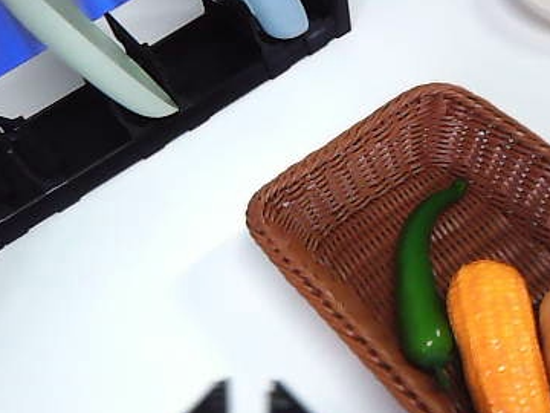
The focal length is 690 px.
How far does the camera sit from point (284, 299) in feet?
1.72

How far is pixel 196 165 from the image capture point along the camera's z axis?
630mm

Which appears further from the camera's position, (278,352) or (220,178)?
(220,178)

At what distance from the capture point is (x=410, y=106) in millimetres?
522

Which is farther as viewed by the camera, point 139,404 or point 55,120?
point 55,120

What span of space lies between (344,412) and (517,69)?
0.34m

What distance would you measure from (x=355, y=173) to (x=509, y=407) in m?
0.21

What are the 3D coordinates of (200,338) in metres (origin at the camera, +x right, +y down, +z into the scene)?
(-0.056, 0.100, 0.515)

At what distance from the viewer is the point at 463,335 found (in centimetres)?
41.6

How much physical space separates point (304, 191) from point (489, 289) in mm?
151

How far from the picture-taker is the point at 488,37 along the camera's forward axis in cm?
65.6

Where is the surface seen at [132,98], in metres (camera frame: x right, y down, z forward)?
(-0.118, -0.089, 0.579)

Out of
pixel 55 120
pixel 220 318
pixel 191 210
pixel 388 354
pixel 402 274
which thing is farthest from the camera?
pixel 55 120

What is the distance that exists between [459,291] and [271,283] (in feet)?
0.51

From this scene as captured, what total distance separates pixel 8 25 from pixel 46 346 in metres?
0.37

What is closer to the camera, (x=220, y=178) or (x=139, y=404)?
(x=139, y=404)

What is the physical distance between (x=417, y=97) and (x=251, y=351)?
0.22 meters

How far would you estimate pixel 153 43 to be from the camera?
71.5cm

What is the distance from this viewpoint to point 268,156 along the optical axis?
0.62m

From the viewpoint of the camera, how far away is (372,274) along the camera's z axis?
503mm

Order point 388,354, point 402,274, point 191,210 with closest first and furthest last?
point 388,354, point 402,274, point 191,210

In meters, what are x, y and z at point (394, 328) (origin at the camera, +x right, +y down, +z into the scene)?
(0.081, 0.082, 0.467)

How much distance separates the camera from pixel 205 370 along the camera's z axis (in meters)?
0.50
